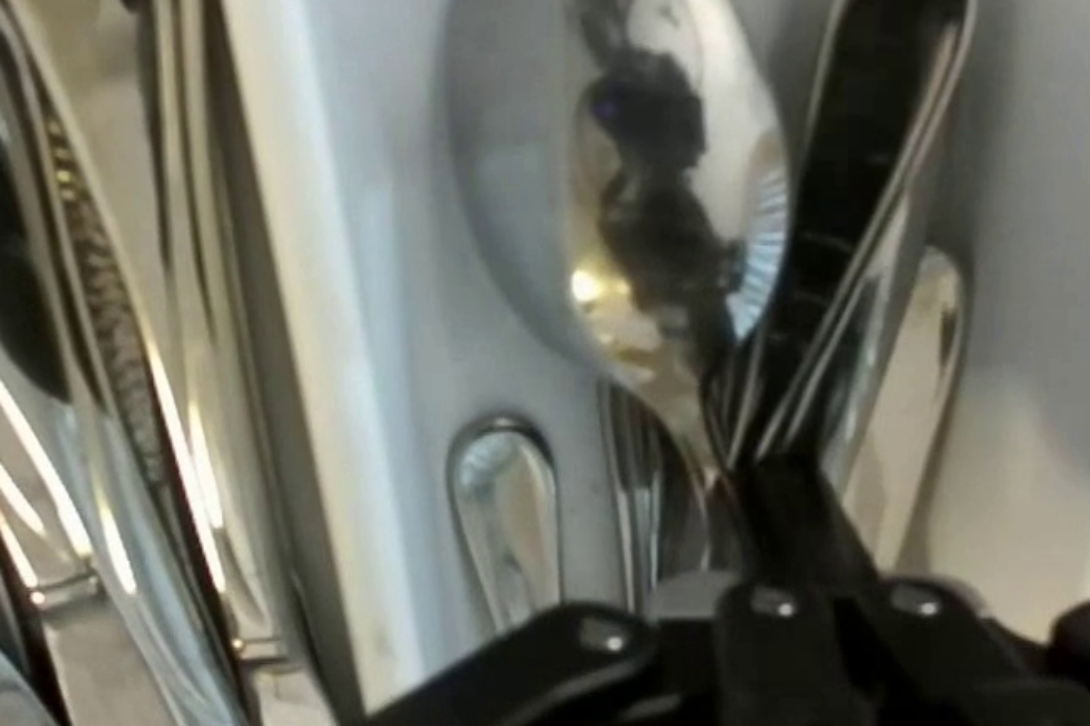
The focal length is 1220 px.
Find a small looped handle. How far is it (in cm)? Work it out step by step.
Pixel: (508, 514)
Endpoints: (458, 527), (558, 517)
Size in the image = √((558 - 458)² + (527 - 517)²) = 100 px
Real size ≈ 1.5 cm
Depth = focal length · real size / size in the image = 1220 · 1.5 / 100 = 18.3 cm
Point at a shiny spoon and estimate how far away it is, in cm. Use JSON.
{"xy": [636, 124], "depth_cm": 14.0}
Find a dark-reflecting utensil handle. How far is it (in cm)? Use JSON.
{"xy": [885, 55], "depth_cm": 14.2}
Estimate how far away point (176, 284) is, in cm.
14.2
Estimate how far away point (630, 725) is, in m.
0.12
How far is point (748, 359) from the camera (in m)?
0.16
